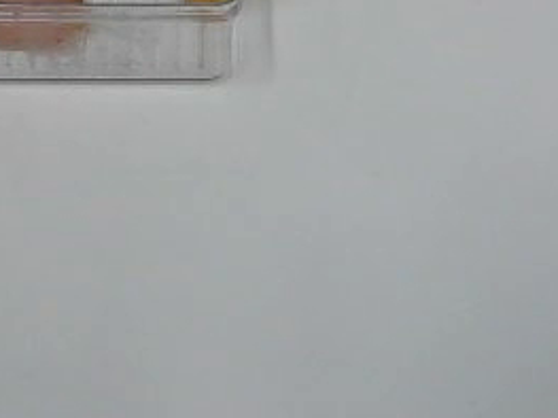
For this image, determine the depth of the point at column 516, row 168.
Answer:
Around 0.450 m.
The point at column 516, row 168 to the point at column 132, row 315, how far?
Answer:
About 0.172 m.
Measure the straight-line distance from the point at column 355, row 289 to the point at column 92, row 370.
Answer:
0.104 m
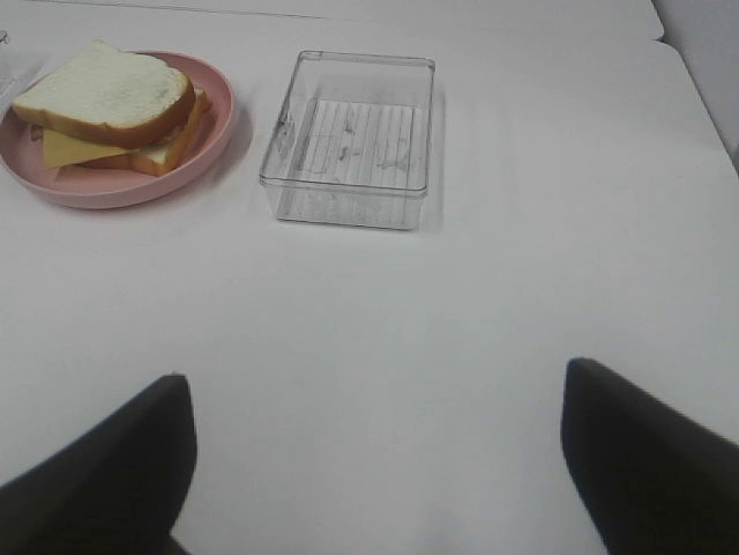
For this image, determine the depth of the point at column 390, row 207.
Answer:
Around 0.462 m.
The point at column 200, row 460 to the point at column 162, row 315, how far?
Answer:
About 0.117 m.
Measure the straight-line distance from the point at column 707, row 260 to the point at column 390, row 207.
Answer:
0.255 m
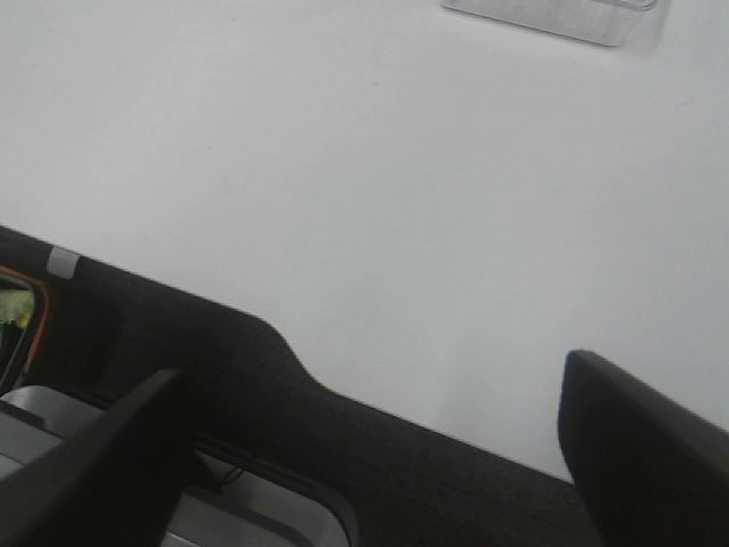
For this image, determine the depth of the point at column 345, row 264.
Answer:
Around 0.339 m.
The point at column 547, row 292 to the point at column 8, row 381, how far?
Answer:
About 0.823 m.
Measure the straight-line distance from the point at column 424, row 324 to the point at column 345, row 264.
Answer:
0.058 m
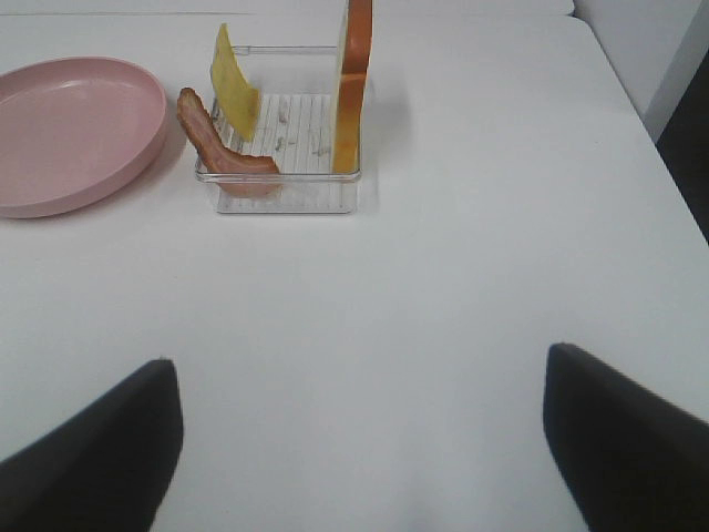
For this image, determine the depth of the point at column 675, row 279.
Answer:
Around 0.432 m.
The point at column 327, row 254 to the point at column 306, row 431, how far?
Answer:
About 0.147 m.
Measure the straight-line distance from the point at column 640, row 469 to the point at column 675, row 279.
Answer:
0.402 m
